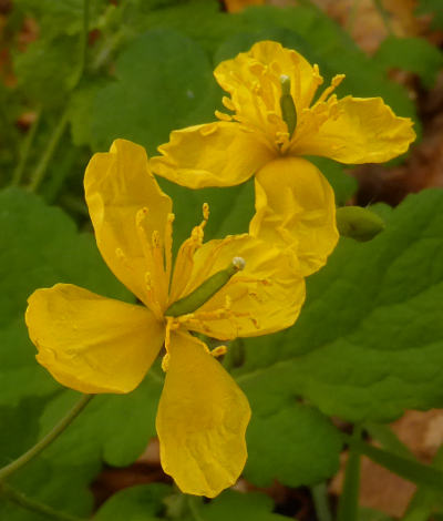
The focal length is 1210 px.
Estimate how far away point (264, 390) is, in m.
0.091
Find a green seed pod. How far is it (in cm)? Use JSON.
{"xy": [205, 290], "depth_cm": 7.4}
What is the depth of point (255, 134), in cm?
8.4
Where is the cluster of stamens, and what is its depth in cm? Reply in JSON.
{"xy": [271, 102], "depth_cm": 8.5}
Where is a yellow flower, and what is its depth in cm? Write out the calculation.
Location: (142, 333)
Endpoints: (105, 153), (225, 486)
Size in the image = √((225 - 105)² + (486 - 153)²) = 354 px
Physical size ≈ 2.2 cm
Distance from the camera = focal length × physical size / size in the image = 1210 × 2.2 / 354 = 7.5 cm
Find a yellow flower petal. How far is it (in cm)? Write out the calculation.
Location: (121, 210)
Endpoints: (116, 140), (146, 304)
Size in the image = √((146 - 116)² + (304 - 140)²) = 167 px
Physical size ≈ 1.1 cm
Distance from the camera = focal length × physical size / size in the image = 1210 × 1.1 / 167 = 8.0 cm
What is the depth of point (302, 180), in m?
0.084
